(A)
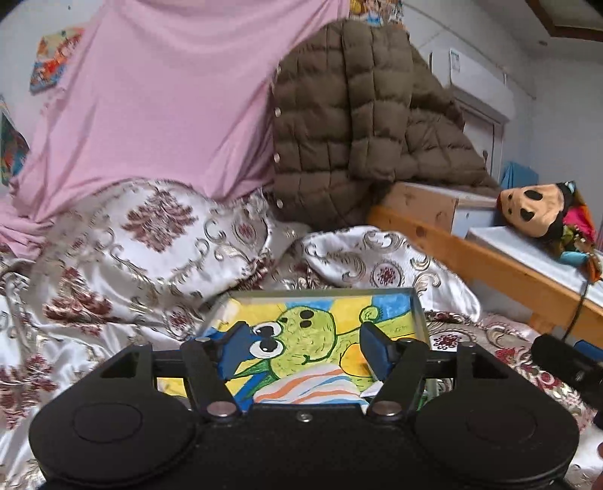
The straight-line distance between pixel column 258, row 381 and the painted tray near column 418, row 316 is 260 mm.
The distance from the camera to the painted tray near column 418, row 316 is 408 mm.
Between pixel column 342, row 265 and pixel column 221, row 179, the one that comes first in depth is pixel column 342, row 265.
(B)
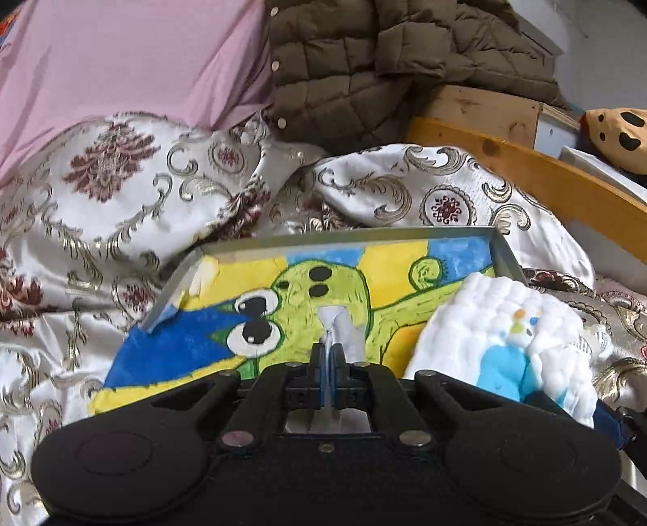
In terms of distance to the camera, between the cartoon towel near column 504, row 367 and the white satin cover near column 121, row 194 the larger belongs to the white satin cover.
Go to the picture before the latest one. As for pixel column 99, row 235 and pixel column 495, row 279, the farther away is pixel column 99, row 235.
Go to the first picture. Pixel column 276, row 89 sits 732 mm from the camera.
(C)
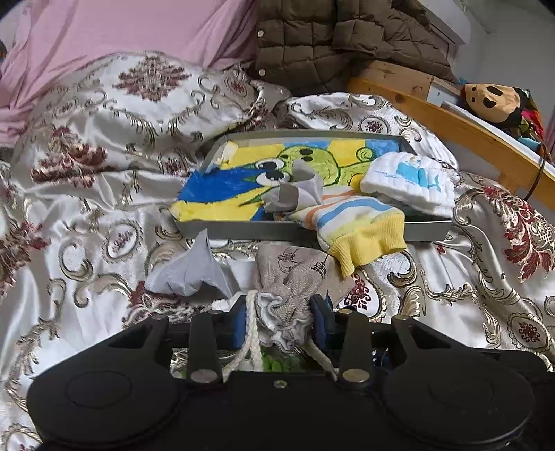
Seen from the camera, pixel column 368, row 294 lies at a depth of 264 mm.
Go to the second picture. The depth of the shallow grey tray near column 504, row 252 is 256 mm.
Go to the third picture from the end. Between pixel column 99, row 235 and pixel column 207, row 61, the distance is 707 mm.
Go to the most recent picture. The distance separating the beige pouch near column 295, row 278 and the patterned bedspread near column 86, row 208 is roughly 352 mm.
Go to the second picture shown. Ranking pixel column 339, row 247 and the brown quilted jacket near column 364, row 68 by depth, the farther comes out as the brown quilted jacket near column 364, row 68.
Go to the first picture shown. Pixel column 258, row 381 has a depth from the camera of 369 mm.
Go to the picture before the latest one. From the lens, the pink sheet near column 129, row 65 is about 496 mm away.
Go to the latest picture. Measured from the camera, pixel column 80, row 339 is 176 mm away.
